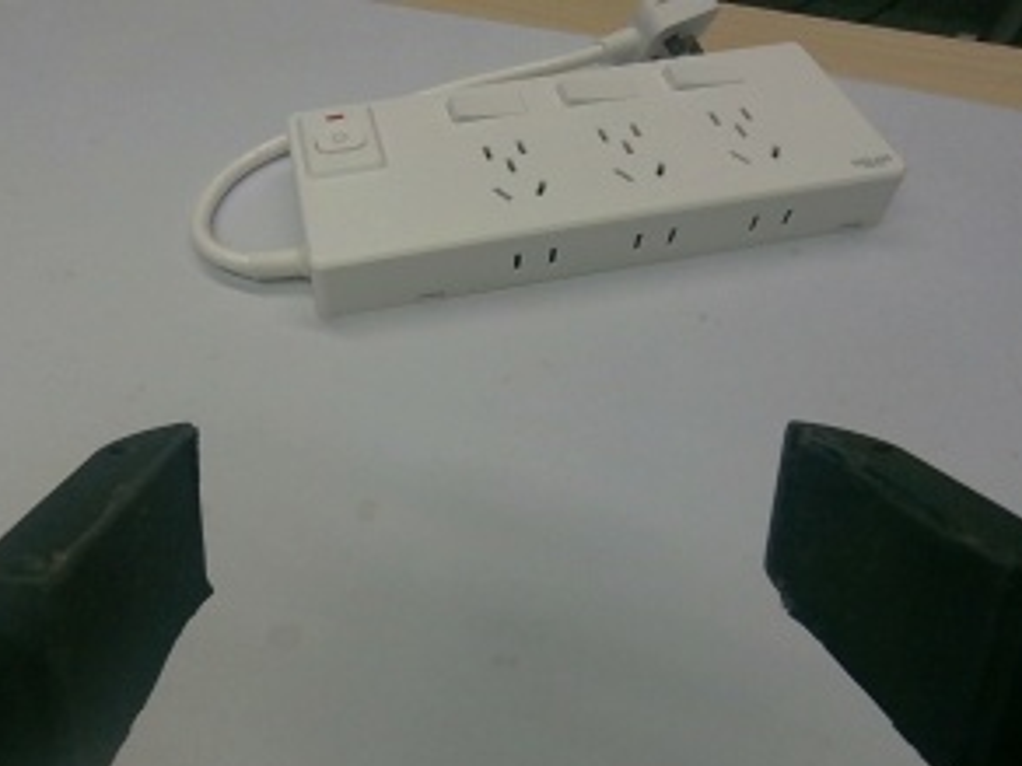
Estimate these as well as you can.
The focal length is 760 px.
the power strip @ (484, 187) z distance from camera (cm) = 26.6
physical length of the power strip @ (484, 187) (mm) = 209
